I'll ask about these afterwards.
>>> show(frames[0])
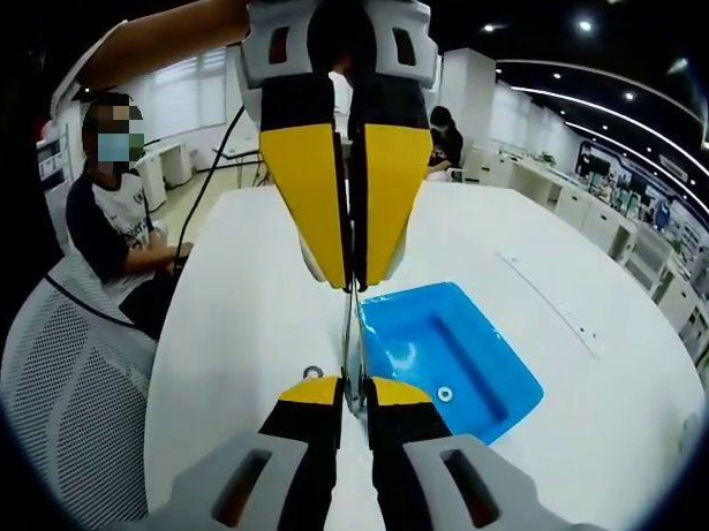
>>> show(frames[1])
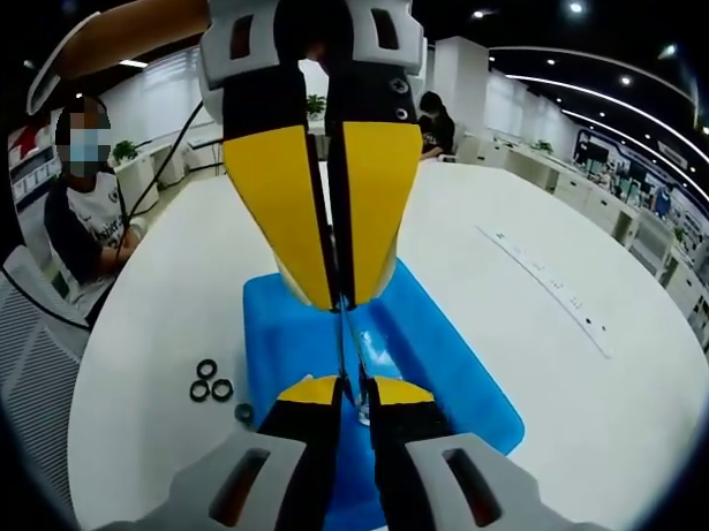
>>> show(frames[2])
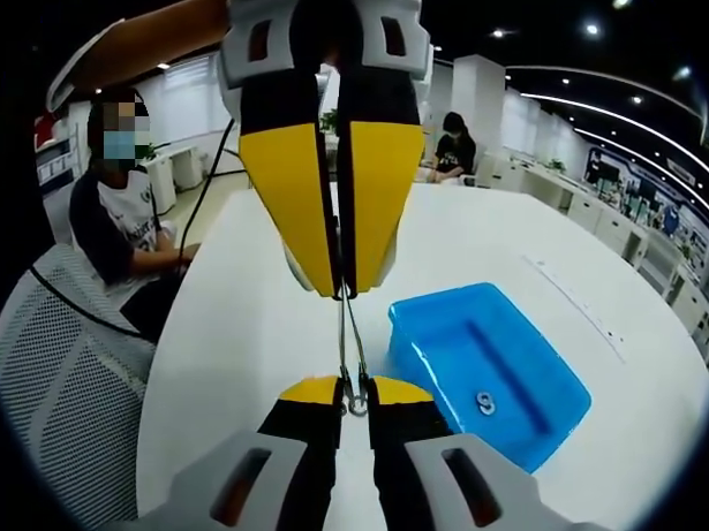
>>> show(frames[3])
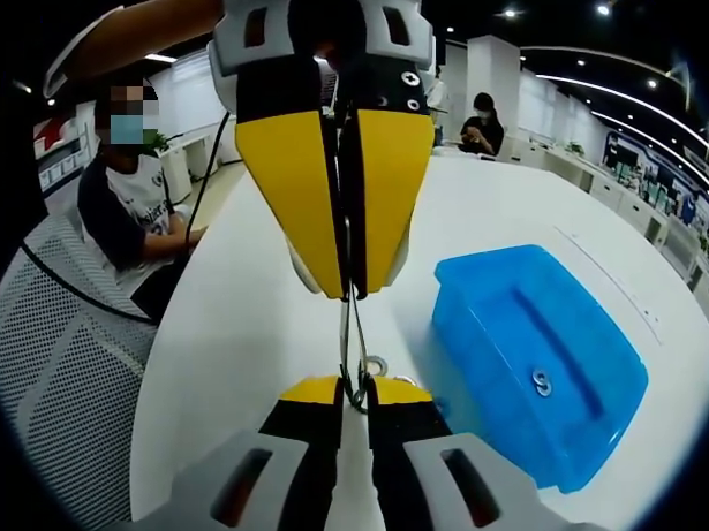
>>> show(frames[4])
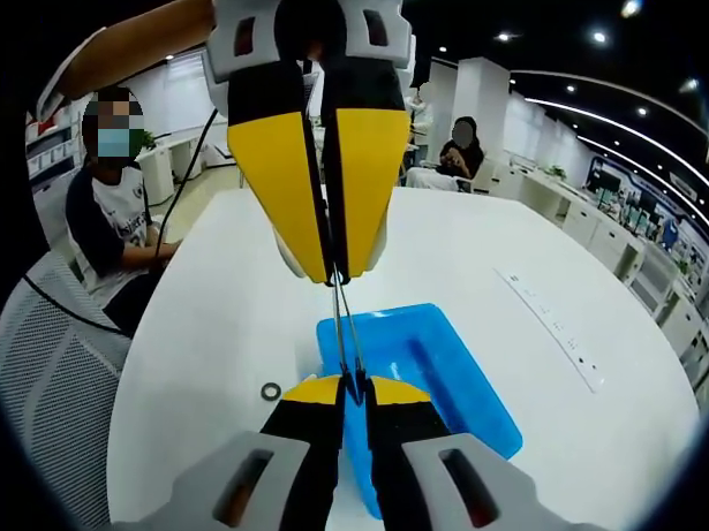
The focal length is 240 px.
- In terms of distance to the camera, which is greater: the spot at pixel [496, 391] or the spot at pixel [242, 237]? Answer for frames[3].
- The spot at pixel [242, 237] is more distant.
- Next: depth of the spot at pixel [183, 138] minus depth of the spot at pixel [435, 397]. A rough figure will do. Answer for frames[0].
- by 291 centimetres
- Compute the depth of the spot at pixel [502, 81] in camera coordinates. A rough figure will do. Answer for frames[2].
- The camera is 283 centimetres from the spot at pixel [502, 81].
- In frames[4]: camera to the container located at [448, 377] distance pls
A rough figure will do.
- It's roughly 20 centimetres from the lens.
